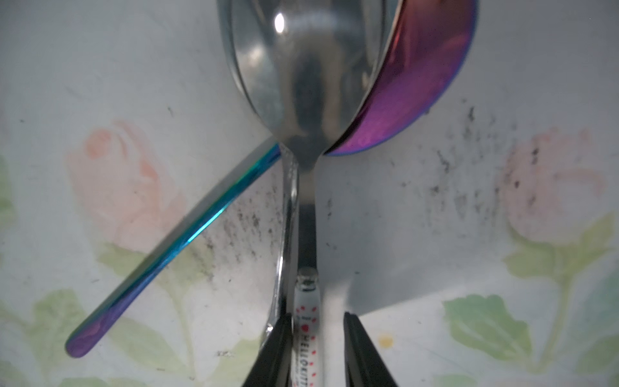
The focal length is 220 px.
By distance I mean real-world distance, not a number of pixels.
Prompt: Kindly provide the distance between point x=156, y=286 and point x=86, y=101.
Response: 7.4 centimetres

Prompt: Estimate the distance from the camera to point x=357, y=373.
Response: 7.2 centimetres

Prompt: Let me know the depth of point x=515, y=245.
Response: 8.6 centimetres

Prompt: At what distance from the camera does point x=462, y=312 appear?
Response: 9.7 centimetres

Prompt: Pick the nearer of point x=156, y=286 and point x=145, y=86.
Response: point x=145, y=86

